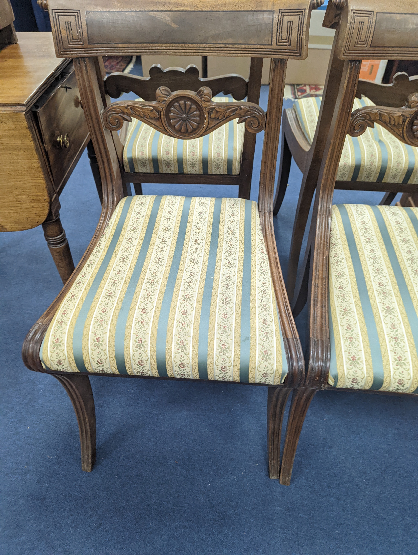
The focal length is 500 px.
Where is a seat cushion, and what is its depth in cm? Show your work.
Pixel: (172, 297)
Edges: (51, 322), (269, 277)
Size in the image = sqrt((269 - 51)^2 + (322 - 277)^2) = 223 px
True size ≈ 42.9 cm
Depth = focal length * true size / size in the image = 500 * 42.9 / 223 = 96.2 cm
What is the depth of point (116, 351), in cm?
91.5
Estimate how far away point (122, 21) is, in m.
0.940
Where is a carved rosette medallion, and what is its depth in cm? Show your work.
Pixel: (185, 113)
Edges: (102, 113), (265, 114)
Size in the image = sqrt((265 - 102)^2 + (114 - 113)^2) = 163 px
True size ≈ 33.4 cm
Depth = focal length * true size / size in the image = 500 * 33.4 / 163 = 102.5 cm
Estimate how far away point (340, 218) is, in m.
1.112
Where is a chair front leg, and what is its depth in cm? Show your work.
Pixel: (294, 429)
Edges: (283, 484), (304, 387)
Size in the image = sqrt((304 - 283)^2 + (484 - 387)^2) = 99 px
True size ≈ 20.9 cm
Depth = focal length * true size / size in the image = 500 * 20.9 / 99 = 105.6 cm
